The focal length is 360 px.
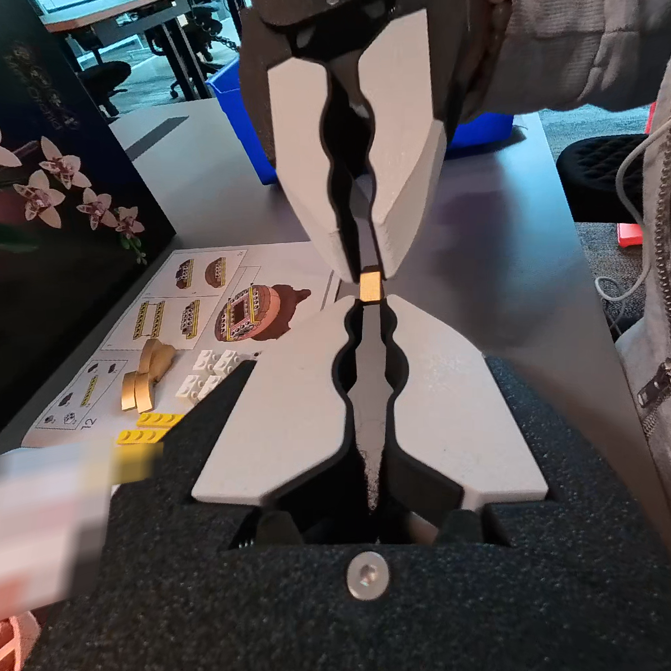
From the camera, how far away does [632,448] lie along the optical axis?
156 mm

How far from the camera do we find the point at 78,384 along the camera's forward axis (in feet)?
0.88

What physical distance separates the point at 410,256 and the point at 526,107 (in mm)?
121

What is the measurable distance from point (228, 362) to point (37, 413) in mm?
135

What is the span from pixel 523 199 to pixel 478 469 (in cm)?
30.5

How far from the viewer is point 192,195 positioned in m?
0.44

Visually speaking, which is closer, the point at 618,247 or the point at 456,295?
the point at 456,295

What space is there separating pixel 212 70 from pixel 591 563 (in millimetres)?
4297

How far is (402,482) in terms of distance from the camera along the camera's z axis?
0.237 feet

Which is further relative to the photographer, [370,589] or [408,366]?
[408,366]

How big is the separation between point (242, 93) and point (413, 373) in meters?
0.14

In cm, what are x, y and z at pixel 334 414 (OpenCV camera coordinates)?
(0.1, 1.7, 8.0)

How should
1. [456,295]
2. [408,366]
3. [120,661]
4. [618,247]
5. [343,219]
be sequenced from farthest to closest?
[618,247], [456,295], [343,219], [408,366], [120,661]

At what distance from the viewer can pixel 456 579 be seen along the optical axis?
49 millimetres

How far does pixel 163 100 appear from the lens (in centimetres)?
335.6

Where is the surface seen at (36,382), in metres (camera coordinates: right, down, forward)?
(-0.203, 0.032, 0.274)

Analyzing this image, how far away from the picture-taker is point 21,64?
0.25m

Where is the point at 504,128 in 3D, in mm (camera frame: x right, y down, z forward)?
(168, -203, 334)

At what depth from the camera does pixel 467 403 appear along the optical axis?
7.9 cm

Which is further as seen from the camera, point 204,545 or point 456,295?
point 456,295

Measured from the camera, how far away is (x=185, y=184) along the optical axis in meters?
0.47

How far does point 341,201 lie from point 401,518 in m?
0.14

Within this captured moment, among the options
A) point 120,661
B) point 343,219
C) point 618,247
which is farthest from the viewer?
point 618,247
